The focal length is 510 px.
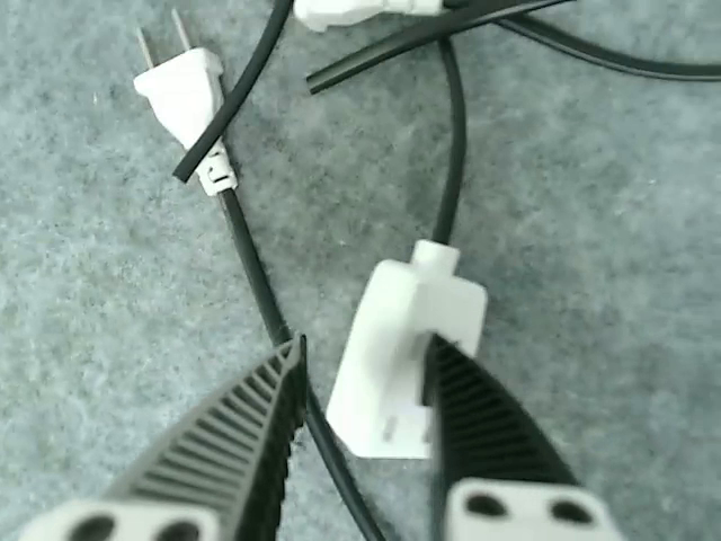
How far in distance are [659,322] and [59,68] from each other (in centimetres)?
19.9

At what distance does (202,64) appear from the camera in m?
0.14

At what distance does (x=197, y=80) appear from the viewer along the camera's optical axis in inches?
5.70

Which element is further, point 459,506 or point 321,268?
point 321,268

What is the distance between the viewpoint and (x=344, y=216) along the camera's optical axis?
15.2cm

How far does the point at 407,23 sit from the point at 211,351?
0.12m

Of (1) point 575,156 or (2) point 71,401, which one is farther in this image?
(2) point 71,401

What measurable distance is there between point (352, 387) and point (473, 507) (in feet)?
0.20

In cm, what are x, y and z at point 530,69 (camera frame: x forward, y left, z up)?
(14.0, -4.7, 5.6)

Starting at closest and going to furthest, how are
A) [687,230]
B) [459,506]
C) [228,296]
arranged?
[459,506] → [687,230] → [228,296]

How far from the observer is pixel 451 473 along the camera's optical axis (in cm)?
8.3

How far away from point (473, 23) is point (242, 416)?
0.12 metres

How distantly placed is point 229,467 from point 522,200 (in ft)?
0.34

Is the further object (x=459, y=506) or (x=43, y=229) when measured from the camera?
(x=43, y=229)

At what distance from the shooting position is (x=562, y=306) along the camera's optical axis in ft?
0.47

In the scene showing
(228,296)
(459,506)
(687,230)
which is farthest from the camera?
(228,296)

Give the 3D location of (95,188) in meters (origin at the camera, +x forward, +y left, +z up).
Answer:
(0.167, 0.086, 0.027)

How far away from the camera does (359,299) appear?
0.504ft

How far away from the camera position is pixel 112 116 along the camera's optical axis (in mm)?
164

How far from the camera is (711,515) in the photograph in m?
0.14

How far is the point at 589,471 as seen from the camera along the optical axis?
0.15 metres

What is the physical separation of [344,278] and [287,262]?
0.02m

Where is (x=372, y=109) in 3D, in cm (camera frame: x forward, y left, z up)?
(14.9, -0.4, 4.7)
